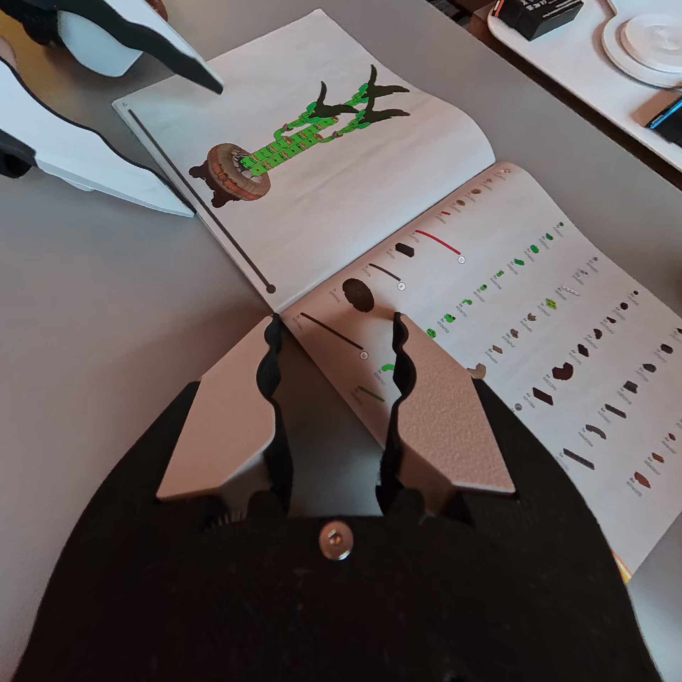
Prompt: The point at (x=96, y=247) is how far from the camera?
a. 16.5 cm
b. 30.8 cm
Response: a

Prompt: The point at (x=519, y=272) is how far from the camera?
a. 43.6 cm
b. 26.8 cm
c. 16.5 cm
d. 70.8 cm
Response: c

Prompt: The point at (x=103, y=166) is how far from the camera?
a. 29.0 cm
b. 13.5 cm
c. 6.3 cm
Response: b

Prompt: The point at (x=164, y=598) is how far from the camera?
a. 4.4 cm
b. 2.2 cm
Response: a

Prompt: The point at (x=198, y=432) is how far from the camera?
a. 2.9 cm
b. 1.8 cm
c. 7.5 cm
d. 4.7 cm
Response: c

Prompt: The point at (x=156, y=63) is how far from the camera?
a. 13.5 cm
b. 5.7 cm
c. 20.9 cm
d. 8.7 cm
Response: c

